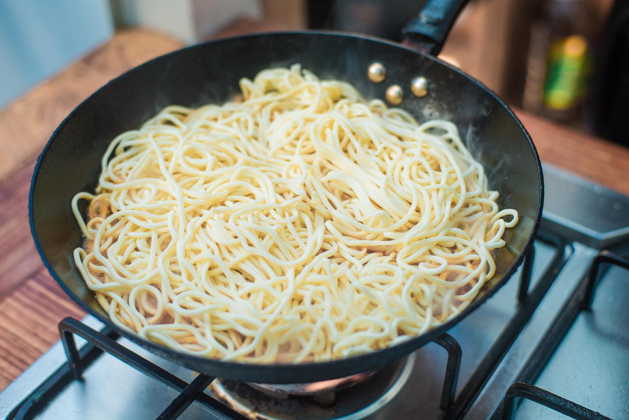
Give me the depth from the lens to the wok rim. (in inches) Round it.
21 inches
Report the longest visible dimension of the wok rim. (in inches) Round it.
11 inches
